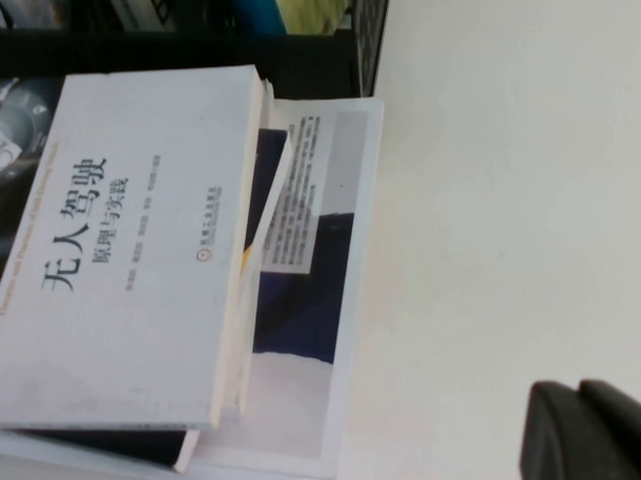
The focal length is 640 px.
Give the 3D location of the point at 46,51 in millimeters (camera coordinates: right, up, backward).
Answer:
(-163, 112, -386)

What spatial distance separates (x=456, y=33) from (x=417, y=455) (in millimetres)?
304

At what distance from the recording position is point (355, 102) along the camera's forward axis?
0.382m

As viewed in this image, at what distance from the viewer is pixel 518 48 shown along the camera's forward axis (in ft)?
1.497

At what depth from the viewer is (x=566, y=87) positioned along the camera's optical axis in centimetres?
43.3

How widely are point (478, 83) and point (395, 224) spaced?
5.01 inches

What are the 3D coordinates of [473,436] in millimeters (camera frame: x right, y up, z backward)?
(77, -99, -320)

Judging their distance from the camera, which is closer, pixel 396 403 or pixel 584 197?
pixel 396 403

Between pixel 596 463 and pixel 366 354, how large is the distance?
0.265 metres

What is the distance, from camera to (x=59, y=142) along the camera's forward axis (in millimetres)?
333

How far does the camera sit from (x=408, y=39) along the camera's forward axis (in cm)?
47.3

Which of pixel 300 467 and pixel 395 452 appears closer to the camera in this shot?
pixel 300 467

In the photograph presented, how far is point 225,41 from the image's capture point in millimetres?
361

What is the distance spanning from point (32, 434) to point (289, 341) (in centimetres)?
11.8

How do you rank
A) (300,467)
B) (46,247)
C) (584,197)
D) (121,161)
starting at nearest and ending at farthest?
1. (300,467)
2. (46,247)
3. (121,161)
4. (584,197)

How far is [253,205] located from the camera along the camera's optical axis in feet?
1.031

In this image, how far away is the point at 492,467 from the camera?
1.023 feet

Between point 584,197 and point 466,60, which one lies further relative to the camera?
point 466,60

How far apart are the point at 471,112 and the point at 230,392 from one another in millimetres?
259

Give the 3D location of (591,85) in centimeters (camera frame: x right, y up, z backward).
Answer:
(18.0, 10.3, -43.2)

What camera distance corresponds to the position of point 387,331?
0.355 metres

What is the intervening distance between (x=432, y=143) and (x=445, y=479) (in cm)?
21.2

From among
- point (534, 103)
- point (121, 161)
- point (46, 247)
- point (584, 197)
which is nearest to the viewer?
point (46, 247)
